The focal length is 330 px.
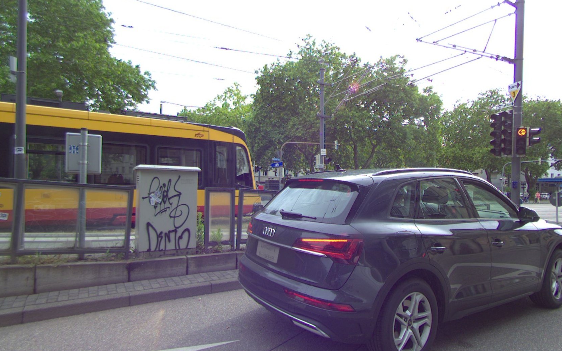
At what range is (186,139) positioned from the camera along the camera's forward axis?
34.9 feet

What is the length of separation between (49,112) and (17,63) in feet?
18.5

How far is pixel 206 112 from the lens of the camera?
6768 centimetres

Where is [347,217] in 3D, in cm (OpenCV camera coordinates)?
(53, 32, 265)

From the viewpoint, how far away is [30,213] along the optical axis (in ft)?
27.7

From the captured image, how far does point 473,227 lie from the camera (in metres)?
3.26

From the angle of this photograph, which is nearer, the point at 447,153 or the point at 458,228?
the point at 458,228

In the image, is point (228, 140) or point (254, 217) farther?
point (228, 140)

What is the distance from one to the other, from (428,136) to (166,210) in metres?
46.0

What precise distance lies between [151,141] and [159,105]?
2363 centimetres

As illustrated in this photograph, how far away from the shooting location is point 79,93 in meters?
25.5

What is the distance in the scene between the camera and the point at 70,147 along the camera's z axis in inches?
165

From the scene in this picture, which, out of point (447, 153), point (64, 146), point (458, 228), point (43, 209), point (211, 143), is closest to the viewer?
point (458, 228)

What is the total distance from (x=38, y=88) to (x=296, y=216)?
28472mm

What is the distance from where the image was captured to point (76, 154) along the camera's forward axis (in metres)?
4.19

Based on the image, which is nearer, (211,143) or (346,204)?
(346,204)

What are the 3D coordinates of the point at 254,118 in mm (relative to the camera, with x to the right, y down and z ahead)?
(-3568, -7409, 45453)

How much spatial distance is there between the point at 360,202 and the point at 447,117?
3428 inches

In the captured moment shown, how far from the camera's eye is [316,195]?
4.08m

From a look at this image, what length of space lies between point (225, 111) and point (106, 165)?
45.7 metres

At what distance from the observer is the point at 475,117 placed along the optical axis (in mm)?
73550

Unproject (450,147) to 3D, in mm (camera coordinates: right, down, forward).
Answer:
(37250, -5871, 74061)

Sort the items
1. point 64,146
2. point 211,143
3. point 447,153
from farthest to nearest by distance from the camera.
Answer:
1. point 447,153
2. point 211,143
3. point 64,146
